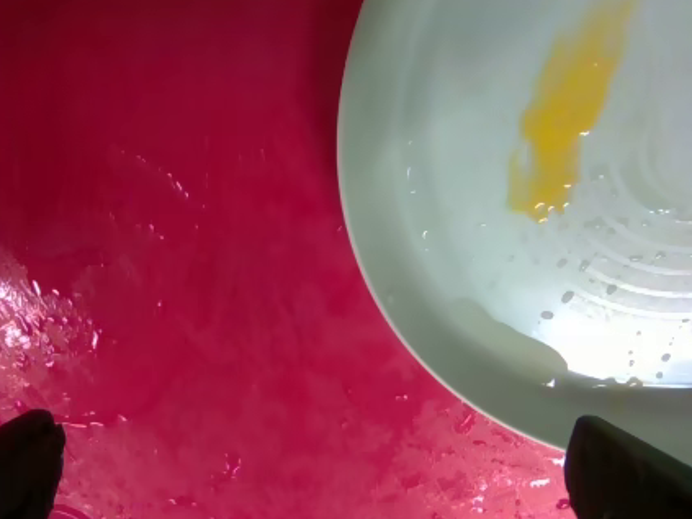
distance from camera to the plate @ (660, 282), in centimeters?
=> 15.9cm
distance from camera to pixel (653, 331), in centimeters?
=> 16.4cm
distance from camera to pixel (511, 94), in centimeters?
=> 14.6cm
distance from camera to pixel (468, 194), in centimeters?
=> 15.6cm
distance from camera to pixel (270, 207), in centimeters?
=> 16.9cm
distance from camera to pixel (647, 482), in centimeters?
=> 7.7cm
